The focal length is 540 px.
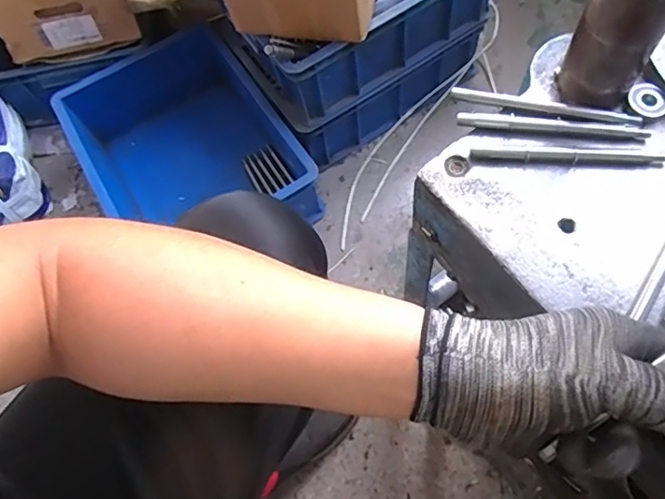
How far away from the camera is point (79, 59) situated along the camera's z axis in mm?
933

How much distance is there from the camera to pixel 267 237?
41.0 centimetres

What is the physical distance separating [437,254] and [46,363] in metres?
0.34

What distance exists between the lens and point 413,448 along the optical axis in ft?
2.60

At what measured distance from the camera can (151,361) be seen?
0.33 meters

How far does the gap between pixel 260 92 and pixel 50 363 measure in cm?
65.1

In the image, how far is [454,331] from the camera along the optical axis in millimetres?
297

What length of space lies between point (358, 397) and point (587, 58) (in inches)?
12.96

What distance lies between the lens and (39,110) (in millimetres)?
1040

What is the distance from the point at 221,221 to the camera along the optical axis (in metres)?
0.41

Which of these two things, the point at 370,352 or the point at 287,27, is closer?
the point at 370,352

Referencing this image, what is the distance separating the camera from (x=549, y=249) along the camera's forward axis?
1.379 feet

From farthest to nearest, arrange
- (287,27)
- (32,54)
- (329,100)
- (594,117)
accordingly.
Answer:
(32,54) → (329,100) → (287,27) → (594,117)

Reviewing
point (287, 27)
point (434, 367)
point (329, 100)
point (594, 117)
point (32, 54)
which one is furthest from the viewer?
point (32, 54)

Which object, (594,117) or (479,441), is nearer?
(479,441)

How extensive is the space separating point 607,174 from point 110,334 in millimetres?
390

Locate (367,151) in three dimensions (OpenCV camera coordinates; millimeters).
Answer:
(65, -181, 967)

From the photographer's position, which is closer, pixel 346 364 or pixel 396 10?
pixel 346 364

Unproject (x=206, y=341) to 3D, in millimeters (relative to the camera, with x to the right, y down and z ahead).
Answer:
(-69, 49, 314)

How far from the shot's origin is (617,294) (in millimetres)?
398

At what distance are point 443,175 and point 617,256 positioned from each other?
15.1 centimetres

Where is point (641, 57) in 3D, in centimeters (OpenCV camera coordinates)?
(25.1, -15.5, 40.3)

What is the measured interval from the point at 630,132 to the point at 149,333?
40.5cm
